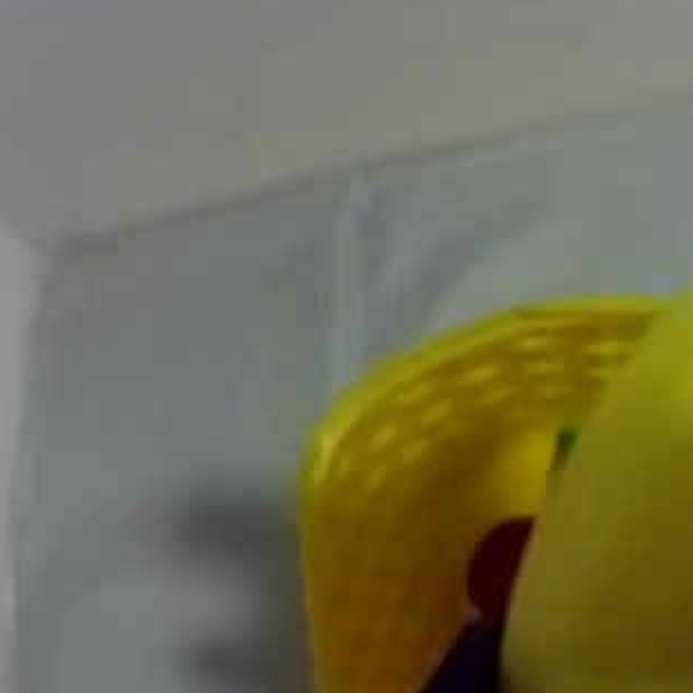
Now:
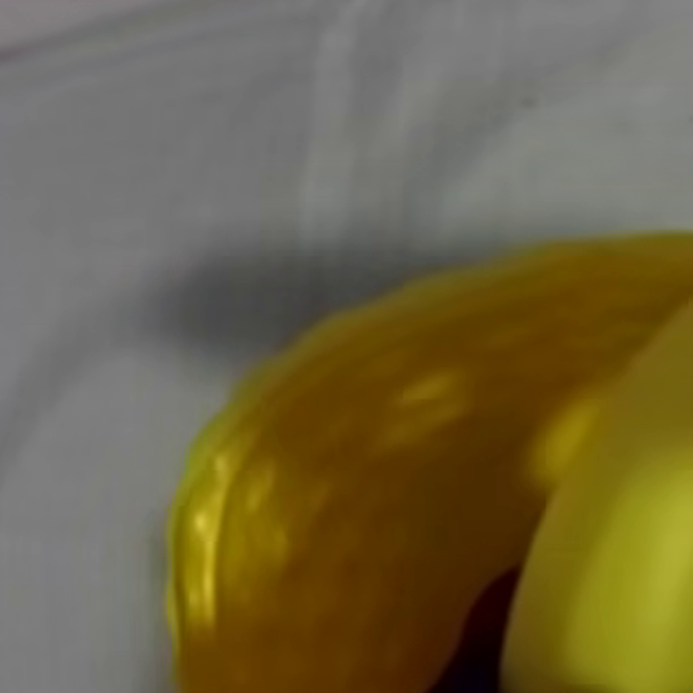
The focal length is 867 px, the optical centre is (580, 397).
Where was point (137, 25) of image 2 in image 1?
[195, 220]
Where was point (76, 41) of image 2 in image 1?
[149, 232]
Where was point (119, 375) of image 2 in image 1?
[209, 459]
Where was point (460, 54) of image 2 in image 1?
[426, 226]
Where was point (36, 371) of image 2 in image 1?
[143, 464]
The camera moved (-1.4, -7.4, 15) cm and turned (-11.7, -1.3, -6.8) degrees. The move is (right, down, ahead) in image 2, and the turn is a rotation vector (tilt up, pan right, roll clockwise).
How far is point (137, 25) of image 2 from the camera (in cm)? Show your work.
Same point in image 1: (195, 220)
Lens distortion: too large to triangulate
Depth ≈ 32.3 cm
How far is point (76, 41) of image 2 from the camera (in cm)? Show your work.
Same point in image 1: (149, 232)
Lens distortion: too large to triangulate
Depth ≈ 32.7 cm
